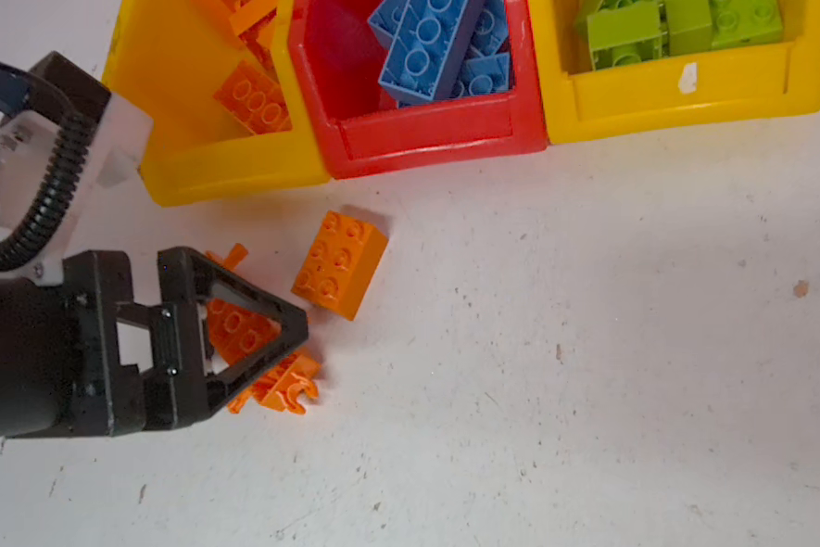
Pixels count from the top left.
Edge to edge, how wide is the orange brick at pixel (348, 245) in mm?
Around 35 millimetres

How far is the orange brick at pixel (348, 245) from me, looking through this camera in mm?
Around 332 millimetres

